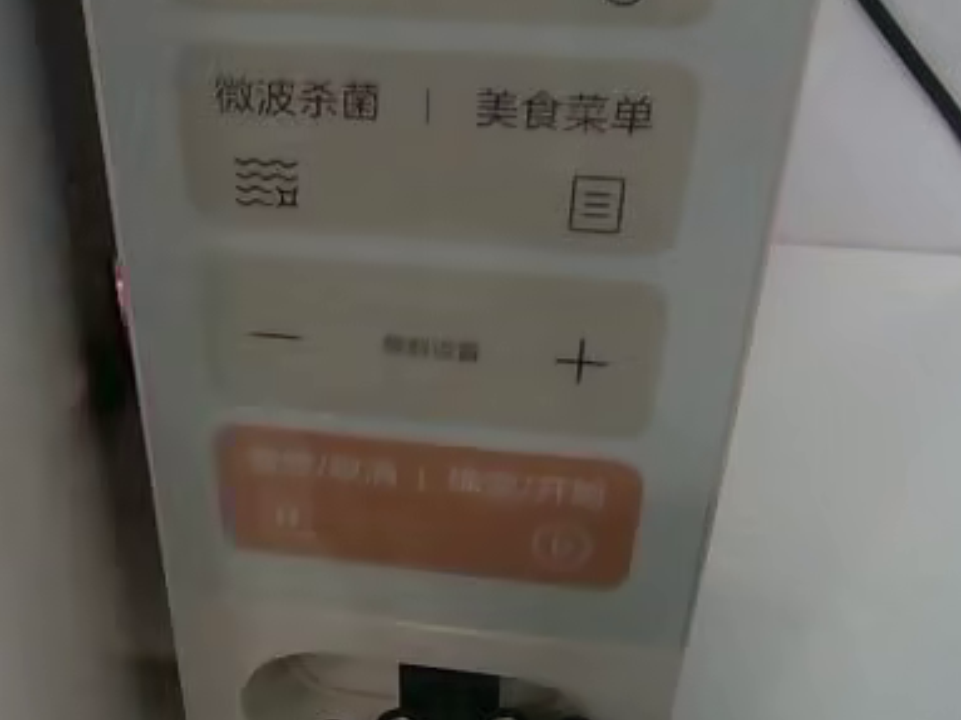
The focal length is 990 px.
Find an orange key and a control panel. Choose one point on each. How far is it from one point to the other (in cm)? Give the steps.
Orange key: at (427, 508), depth ≈ 13.6 cm
Control panel: at (422, 184), depth ≈ 11.3 cm
Offset in the image plane ≈ 4.2 cm
Depth offset = 13.6 − 11.3 = 2.3 cm
Total distance = √(offset in the image plane² + depth offset²) = √(4.2² + 2.3²) = 4.8 cm
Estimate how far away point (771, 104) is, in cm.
10.3
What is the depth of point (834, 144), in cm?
38.9
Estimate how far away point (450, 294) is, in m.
0.119
